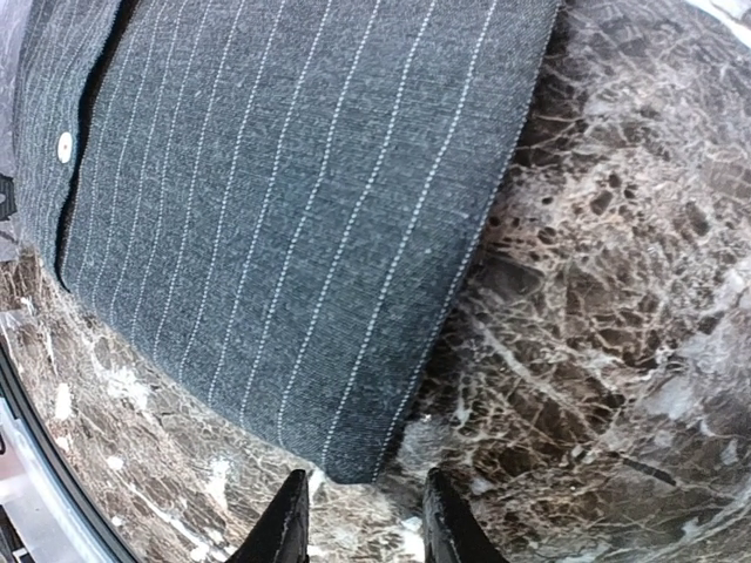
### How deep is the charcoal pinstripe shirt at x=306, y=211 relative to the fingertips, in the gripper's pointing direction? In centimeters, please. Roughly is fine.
approx. 3 centimeters

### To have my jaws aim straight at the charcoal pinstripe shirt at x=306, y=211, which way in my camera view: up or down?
up

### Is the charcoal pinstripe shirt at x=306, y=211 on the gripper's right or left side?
left

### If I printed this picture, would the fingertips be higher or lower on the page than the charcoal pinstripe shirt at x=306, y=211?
lower

